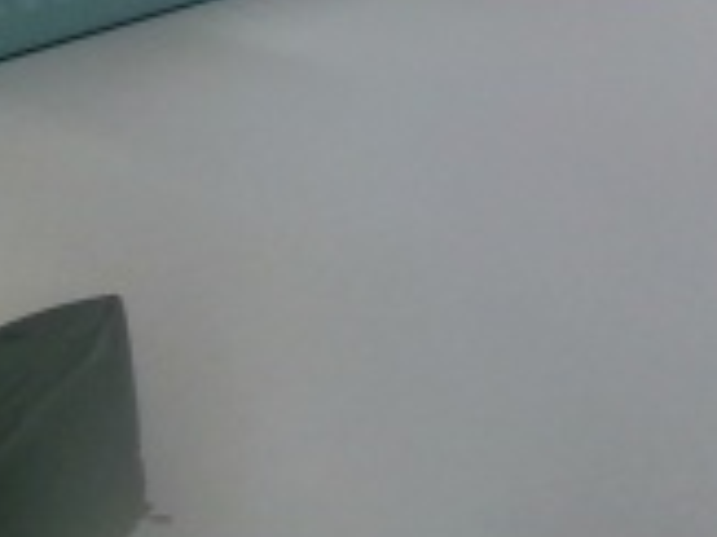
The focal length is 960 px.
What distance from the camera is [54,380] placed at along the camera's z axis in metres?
0.076

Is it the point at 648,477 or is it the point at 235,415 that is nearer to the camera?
the point at 648,477

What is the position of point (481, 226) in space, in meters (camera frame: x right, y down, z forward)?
(0.036, -0.012, 0.274)

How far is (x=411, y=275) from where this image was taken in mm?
256

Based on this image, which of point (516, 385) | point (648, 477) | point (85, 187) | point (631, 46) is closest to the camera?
point (648, 477)

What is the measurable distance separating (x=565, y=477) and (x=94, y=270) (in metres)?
0.144

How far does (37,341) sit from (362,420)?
13.4cm

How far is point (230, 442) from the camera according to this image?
208 mm

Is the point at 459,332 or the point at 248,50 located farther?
the point at 248,50

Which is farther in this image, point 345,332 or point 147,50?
point 147,50

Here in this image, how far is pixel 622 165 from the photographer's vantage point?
0.987ft

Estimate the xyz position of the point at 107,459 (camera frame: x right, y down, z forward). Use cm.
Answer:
(-2.0, 1.6, 8.2)

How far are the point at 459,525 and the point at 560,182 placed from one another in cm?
14.3

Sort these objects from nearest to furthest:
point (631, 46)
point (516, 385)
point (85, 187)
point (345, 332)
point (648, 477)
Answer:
point (648, 477) < point (516, 385) < point (345, 332) < point (85, 187) < point (631, 46)

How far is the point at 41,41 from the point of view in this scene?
42.7cm

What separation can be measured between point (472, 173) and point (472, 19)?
0.508ft

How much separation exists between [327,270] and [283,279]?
0.039ft

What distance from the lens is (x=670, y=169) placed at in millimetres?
296

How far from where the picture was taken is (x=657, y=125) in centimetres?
32.5

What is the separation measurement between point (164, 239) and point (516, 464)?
13.4 centimetres

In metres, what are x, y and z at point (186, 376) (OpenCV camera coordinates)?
(-0.039, 0.025, 0.229)

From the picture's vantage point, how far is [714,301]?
9.18 inches

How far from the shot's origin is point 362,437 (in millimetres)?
205
